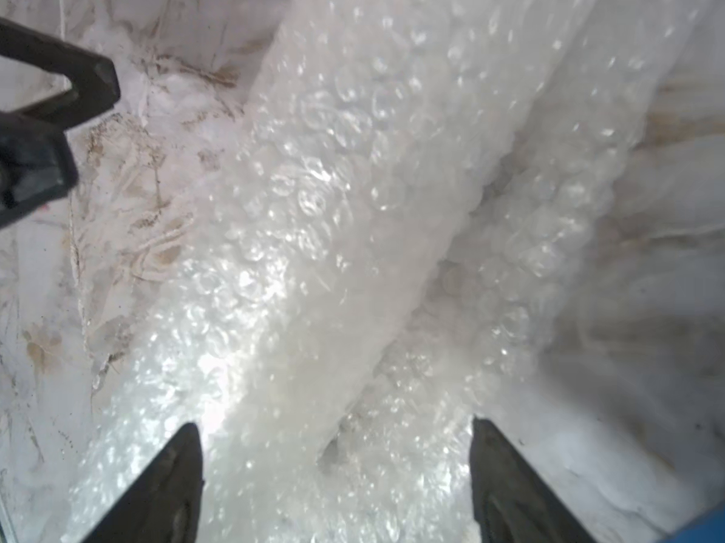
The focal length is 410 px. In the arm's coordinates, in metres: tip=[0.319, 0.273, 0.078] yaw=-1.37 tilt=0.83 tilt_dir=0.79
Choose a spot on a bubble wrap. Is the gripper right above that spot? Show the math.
Bubble wrap: at (379, 519)
Where the gripper would land: (431, 392)
Gap right in the image ≈ -0.023 m
Gap up in the image ≈ -0.045 m
Image right, in the arm's axes = (cos(yaw), sin(yaw)) = (cos(-1.37), sin(-1.37)) = (0.199, -0.980)
Image up, in the arm's axes = (-sin(yaw), cos(yaw)) = (0.980, 0.199)
Move = gap right * image right + gap up * image up = -0.023 * (0.199, -0.980) + (-0.045) * (0.980, 0.199) = (-0.049, 0.014) m
New position = tip + move = (0.319, 0.273) + (-0.049, 0.014) = (0.270, 0.287) m
Distance to move = sqrt((-0.049)^2 + 0.014^2) = 0.051 m
Lined up (within 0.02 m)? 0.051 >= 0.02, so no
